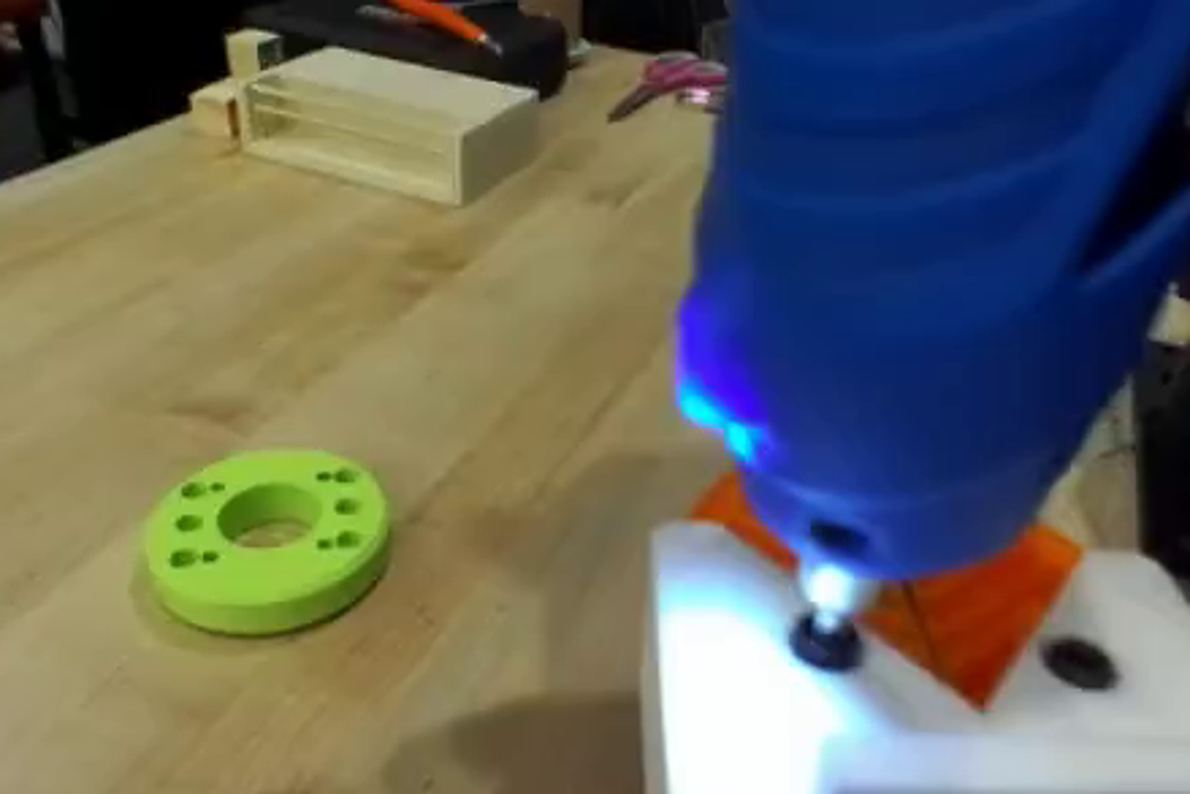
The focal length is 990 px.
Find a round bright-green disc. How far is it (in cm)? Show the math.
Position in the image: (239, 589)
Edges: (145, 541), (386, 541)
Size in the image = 386 - 145 = 241 px
Real size ≈ 8.6 cm
Depth = focal length · real size / size in the image = 990 · 8.6 / 241 = 35.3 cm
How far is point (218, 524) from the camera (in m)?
0.373
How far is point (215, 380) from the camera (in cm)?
48.2
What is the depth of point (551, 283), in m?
0.590
